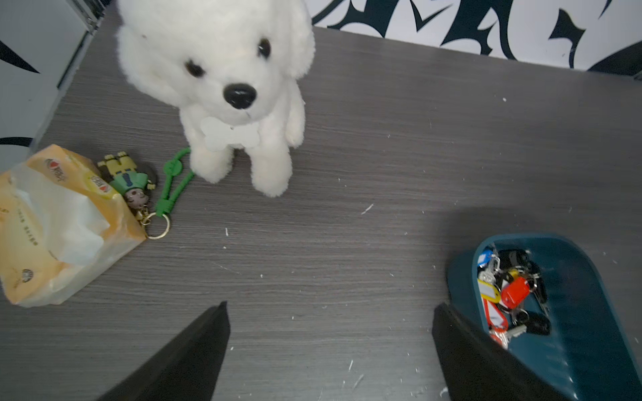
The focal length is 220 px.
- How far does the green-strapped keychain at pixel column 169, row 184 sit from the gripper fingertips?
- 28.6 cm
- How far does the hand have to reach forward to get level with the box at pixel column 591, row 313?
- 11.2 cm
- Operator question: is the box at pixel column 591, row 313 to the gripper's left in this view? (yes/no)
- No
